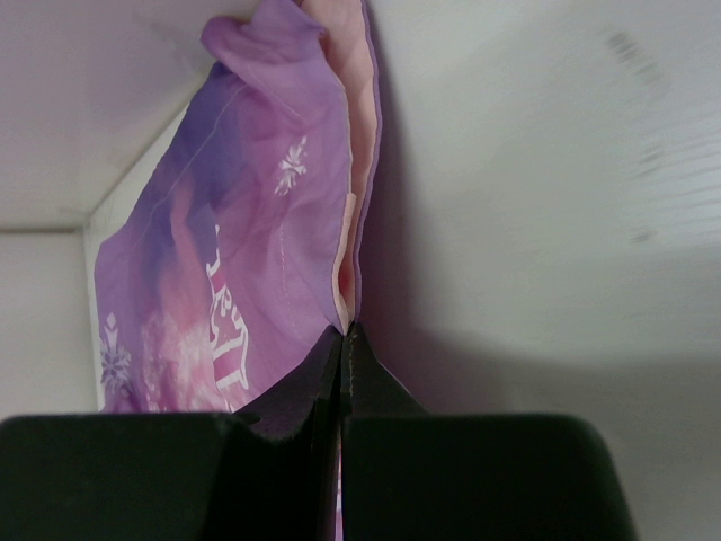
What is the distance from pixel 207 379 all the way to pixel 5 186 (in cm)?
43.3

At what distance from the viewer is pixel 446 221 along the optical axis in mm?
165

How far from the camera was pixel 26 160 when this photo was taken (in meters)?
0.459

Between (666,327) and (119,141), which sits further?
(119,141)

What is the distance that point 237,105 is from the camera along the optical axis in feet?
0.874

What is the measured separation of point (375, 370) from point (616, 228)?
0.257 ft

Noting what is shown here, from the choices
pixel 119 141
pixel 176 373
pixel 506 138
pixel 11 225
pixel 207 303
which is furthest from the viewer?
pixel 11 225

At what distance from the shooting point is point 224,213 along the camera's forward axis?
269 mm

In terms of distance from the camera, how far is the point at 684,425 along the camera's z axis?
11.2 centimetres

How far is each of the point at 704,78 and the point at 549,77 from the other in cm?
4.0

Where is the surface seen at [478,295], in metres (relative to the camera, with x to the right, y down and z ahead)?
(0.040, 0.008, 0.155)

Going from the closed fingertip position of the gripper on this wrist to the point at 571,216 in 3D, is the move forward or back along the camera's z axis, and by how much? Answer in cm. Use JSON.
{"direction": "back", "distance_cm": 1.9}

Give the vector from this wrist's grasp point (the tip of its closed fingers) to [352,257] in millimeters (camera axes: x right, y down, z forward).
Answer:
(1, -25, 20)

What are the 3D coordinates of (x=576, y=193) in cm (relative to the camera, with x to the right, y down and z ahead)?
(6.2, -2.3, 12.9)

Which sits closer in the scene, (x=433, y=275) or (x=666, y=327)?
(x=666, y=327)

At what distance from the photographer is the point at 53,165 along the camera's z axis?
47.8 centimetres

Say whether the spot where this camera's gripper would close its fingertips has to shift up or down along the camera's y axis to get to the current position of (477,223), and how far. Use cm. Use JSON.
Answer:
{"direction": "up", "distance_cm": 3.7}

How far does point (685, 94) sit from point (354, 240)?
10.8cm

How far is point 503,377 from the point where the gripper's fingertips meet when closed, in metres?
0.055

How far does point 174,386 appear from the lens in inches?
13.98

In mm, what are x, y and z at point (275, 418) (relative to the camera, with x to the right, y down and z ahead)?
(-14, 24, 73)

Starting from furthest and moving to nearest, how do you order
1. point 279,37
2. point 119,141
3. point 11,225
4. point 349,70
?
point 11,225, point 119,141, point 279,37, point 349,70

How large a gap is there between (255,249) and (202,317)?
10.0 centimetres

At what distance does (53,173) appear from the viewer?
0.505 metres

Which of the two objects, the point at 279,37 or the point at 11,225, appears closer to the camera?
the point at 279,37

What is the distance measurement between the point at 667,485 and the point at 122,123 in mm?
456

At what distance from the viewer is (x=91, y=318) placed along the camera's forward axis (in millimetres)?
748
